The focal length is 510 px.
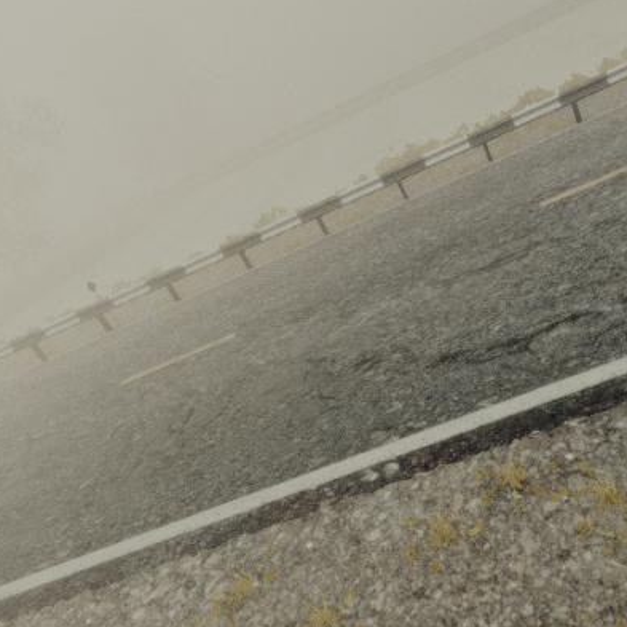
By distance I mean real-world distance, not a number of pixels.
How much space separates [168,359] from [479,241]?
552 centimetres

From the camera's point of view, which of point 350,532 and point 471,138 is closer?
point 350,532

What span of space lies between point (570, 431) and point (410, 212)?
6482 mm

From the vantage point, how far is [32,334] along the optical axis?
44.2 feet

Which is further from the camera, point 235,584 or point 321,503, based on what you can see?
point 321,503

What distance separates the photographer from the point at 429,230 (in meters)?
8.33

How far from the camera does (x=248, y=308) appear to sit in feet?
30.9

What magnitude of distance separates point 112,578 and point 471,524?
11.6 feet

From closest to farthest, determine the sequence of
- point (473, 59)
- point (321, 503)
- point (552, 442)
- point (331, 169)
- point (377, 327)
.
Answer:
point (552, 442) → point (321, 503) → point (377, 327) → point (331, 169) → point (473, 59)

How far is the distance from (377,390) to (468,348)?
104cm

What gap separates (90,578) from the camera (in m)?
5.56

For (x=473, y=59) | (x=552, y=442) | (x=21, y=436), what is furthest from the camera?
(x=473, y=59)

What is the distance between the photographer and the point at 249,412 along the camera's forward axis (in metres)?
6.38

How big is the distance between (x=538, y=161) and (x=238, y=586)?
7983mm

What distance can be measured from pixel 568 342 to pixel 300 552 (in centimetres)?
295

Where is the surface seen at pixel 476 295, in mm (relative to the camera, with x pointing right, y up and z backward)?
(1952, 224, -5903)

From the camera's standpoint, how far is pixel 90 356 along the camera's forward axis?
1192 cm

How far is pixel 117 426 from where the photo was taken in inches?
310

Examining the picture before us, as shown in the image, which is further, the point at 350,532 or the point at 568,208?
the point at 568,208

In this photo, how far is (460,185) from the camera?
9.76 meters

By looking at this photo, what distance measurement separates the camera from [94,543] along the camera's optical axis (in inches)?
232
